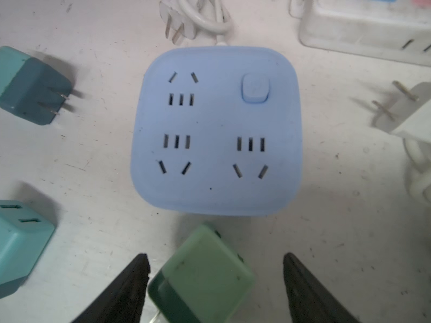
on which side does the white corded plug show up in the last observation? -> right
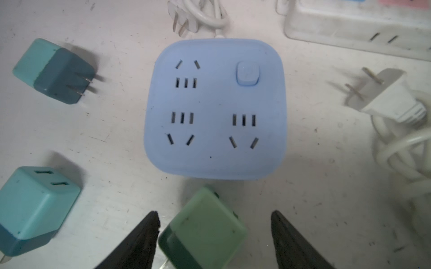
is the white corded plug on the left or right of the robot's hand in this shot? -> right
